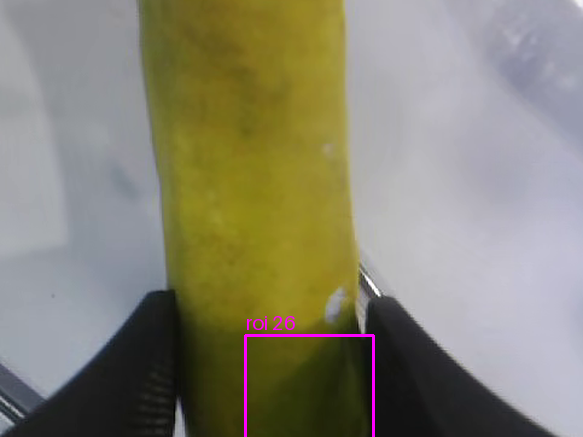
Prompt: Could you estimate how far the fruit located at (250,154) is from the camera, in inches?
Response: 3.8

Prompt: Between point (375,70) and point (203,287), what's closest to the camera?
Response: point (203,287)

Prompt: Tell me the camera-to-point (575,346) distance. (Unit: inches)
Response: 7.5

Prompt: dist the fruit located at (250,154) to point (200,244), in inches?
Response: 0.7

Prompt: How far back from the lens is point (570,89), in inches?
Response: 7.4

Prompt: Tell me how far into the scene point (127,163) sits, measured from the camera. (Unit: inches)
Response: 6.6

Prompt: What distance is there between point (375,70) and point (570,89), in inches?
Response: 2.4

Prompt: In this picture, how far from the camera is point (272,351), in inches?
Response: 4.0

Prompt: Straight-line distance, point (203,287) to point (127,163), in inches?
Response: 3.1

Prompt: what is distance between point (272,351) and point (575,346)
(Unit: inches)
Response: 5.1

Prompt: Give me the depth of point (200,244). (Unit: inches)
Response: 3.9

